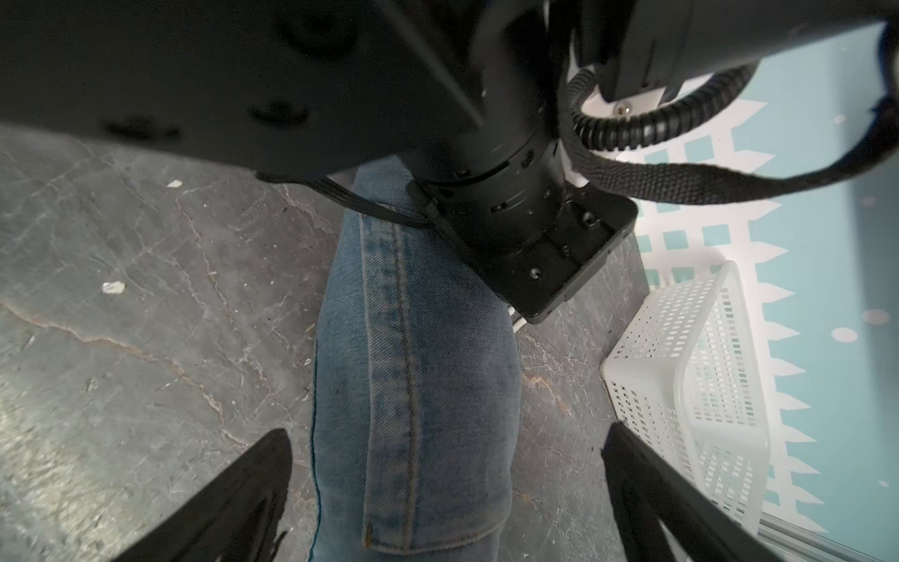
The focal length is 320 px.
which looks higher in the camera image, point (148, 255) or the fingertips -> point (148, 255)
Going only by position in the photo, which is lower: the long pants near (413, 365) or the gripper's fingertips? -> the gripper's fingertips
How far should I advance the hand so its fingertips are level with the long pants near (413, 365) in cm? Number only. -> 5.2
